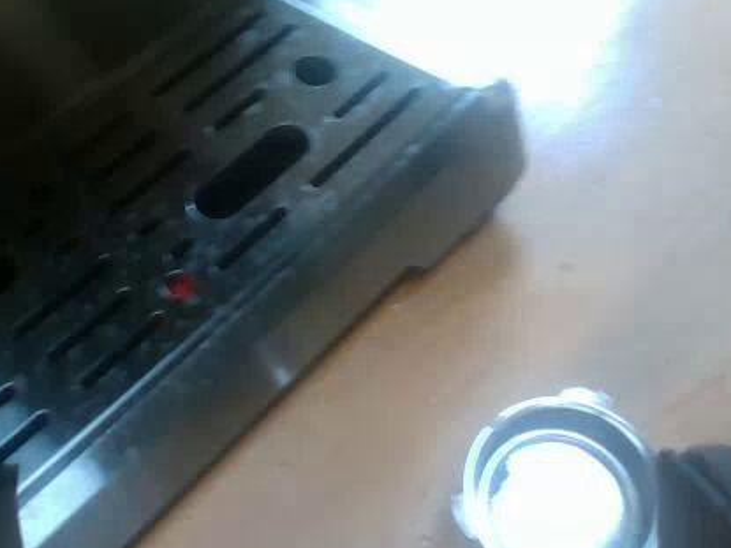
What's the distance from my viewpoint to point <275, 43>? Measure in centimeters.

42.8 centimeters

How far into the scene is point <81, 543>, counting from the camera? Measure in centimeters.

30.9 centimeters

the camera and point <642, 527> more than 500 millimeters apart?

no

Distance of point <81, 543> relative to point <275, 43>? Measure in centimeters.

21.4 centimeters

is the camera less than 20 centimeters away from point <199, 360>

no

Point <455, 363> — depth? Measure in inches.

15.7 inches

